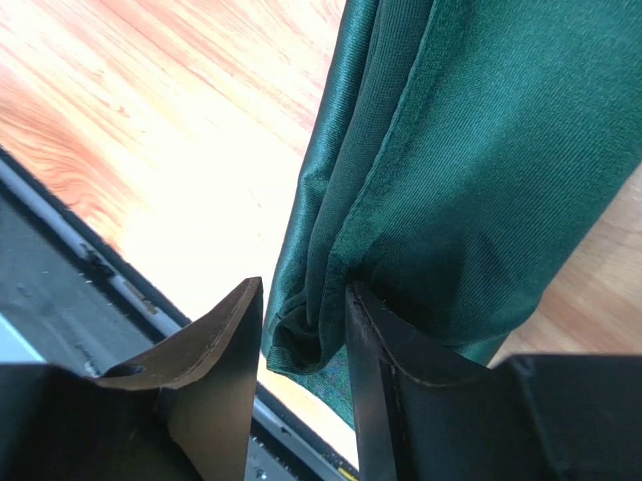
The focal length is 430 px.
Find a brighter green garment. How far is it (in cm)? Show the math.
Position in the image: (503, 102)
Edge pixels: (333, 58), (579, 241)
Size in pixels = sqrt((579 - 333)^2 + (241 - 58)^2) = 307 px
True size: about 8.5 cm
Distance from the camera = focal length * true size / size in pixels = 430 * 8.5 / 307 = 11.9 cm
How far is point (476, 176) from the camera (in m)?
0.118
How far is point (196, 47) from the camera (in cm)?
16.0
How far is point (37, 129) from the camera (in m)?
0.235
